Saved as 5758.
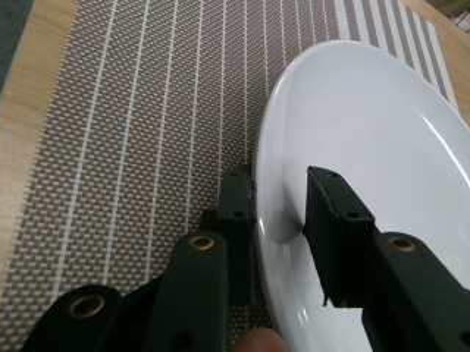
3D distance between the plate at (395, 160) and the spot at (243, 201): 14 centimetres.
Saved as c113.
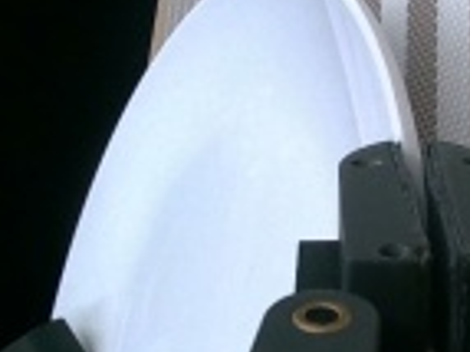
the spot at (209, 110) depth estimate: 24 centimetres.
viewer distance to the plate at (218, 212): 23 centimetres.
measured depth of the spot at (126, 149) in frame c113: 26 centimetres.
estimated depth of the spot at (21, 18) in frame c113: 97 centimetres.
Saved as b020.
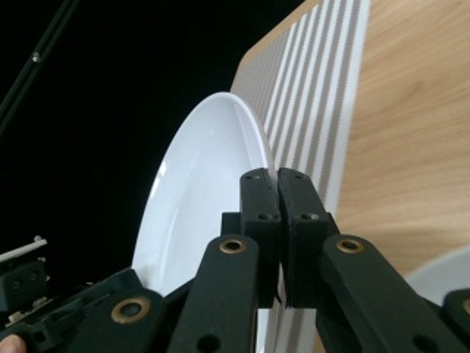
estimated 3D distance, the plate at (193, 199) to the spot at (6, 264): 19 centimetres.
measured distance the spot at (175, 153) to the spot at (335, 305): 20 centimetres.
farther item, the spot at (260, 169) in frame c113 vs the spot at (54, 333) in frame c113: The spot at (54, 333) in frame c113.
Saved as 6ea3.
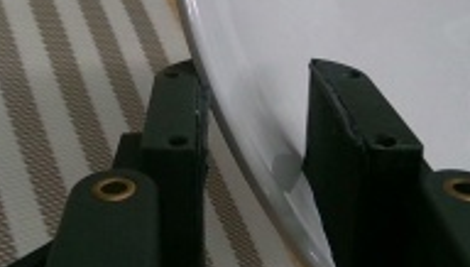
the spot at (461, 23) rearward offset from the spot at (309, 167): 10 centimetres.
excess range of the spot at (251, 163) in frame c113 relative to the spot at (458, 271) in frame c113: 14 centimetres.
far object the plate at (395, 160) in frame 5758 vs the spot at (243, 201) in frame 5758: The plate at (395, 160) in frame 5758.
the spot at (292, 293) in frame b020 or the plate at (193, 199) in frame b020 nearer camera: The spot at (292, 293) in frame b020.
